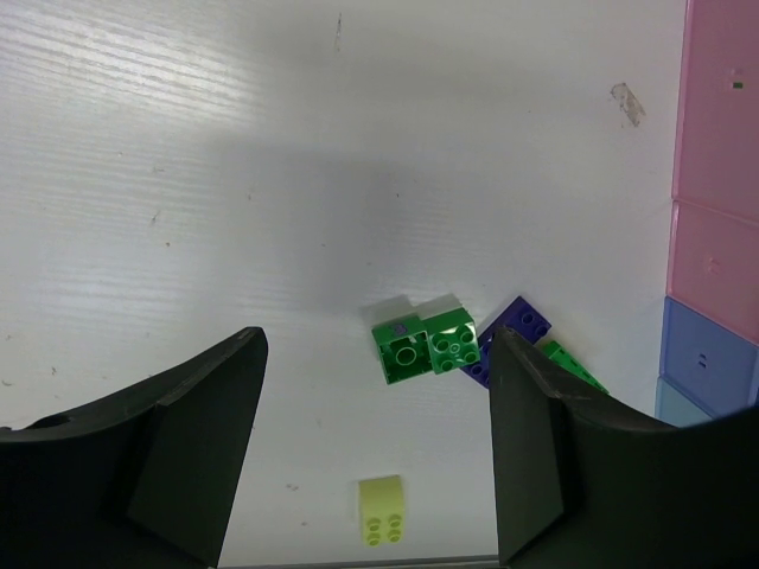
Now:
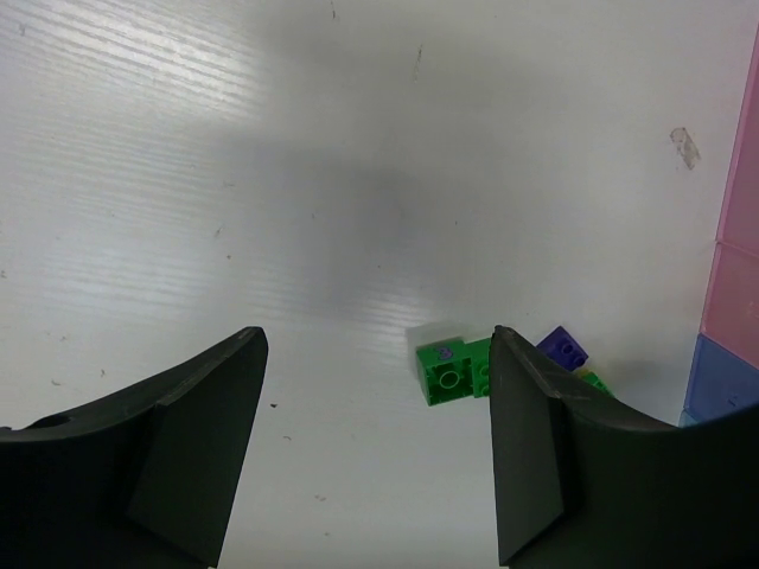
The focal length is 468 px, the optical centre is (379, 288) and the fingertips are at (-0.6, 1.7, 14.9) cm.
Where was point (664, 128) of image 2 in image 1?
[604, 85]
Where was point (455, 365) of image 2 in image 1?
[412, 342]
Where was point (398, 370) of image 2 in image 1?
[356, 351]
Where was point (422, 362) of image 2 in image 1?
[376, 339]
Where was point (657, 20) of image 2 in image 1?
out of view
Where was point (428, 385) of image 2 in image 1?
[385, 364]
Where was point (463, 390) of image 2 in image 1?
[421, 367]
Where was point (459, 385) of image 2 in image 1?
[417, 362]
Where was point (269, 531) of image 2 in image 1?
[246, 524]
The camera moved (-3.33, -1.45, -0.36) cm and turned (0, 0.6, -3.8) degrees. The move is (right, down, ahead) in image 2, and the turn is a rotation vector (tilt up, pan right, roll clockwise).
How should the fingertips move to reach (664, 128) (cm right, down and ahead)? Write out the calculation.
Same point in image 1: (604, 85)
Lens distortion: small
Without the rotation = (604, 85) rotated by (0, -0.6, 3.8) degrees = (611, 101)
Shift in x = 611 - 664 = -53 px
Pixels from centre = 611 - 379 = 232 px
Depth = (focal length × move right - pixels from centre × move ahead) / shift = (468 × (-3.33) - 232 × (-0.36)) / (-53) = (-1558.44 - (-83.52)) / (-53) = -1474.92 / (-53) = 27.8 cm
Right of the camera ≈ 17.2 cm
Down from the camera ≈ -9.7 cm
From the fingertips = (right, down, depth) - fingertips = (17.2, -9.7, 27.8) - (-0.6, 1.7, 14.9) = (17.8, -11.4, 12.9) cm
Would closing now pinch that exact spot? no
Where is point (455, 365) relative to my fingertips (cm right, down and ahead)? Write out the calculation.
Same point in image 1: (412, 342)
Lens distortion: small
Without the rotation = (412, 342) rotated by (0, -0.6, 3.8) degrees = (403, 344)
Shift in x = 403 - 455 = -52 px
Pixels from centre = 403 - 379 = 24 px
Depth = (focal length × move right - pixels from centre × move ahead) / shift = (468 × (-3.33) - 24 × (-0.36)) / (-52) = (-1558.44 - (-8.64)) / (-52) = -1549.8 / (-52) = 29.8 cm
Right of the camera = (x - centre x) × depth / focal length = (455 - 379) × 29.8 / 468 = 4.8 cm
Down from the camera = (y - centre y) × depth / focal length = (365 - 288) × 29.8 / 468 = 4.9 cm
From the fingertips = (right, down, depth) - fingertips = (4.8, 4.9, 29.8) - (-0.6, 1.7, 14.9) = (5.4, 3.2, 14.9) cm
Would closing now pinch that exact spot? no
